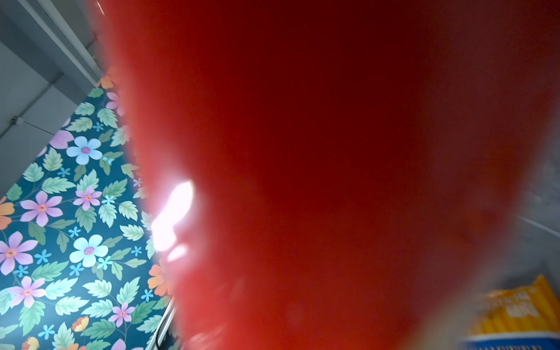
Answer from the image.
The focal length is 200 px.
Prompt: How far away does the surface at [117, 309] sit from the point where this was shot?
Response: approx. 61.2 cm

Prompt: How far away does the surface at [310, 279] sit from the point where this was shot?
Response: approx. 16.6 cm

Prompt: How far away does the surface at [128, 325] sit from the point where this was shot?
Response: approx. 61.6 cm

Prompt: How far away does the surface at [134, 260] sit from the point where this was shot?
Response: approx. 65.0 cm

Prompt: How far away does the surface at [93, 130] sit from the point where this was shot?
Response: approx. 66.0 cm

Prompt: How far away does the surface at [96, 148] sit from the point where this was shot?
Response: approx. 65.7 cm

